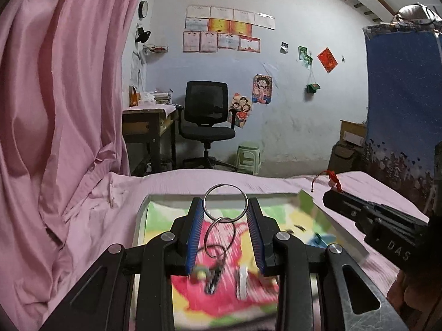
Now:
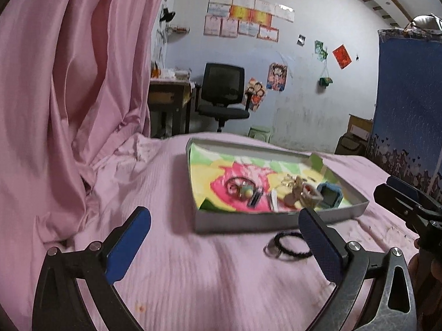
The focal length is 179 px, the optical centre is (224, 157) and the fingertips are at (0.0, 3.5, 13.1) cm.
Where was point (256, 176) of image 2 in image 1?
[225, 240]
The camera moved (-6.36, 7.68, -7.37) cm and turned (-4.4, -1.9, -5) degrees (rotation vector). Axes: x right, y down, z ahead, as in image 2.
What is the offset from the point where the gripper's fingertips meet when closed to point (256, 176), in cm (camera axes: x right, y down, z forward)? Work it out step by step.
In image 1: (225, 240)
Lens distortion: too large to triangulate
Estimated depth: about 35.6 cm
Right of the camera = (x - centre x) * depth / focal length = (256 - 224) * 35.6 / 179 = 6.4 cm
Down from the camera = (y - centre y) * depth / focal length = (176 - 157) * 35.6 / 179 = 3.8 cm
Offset = (right, down, depth) - fingertips = (6.4, 3.8, 35.6) - (0.0, 3.5, 13.1) = (6.4, 0.3, 22.5) cm
If I closed now, would that point be between the fingertips? no
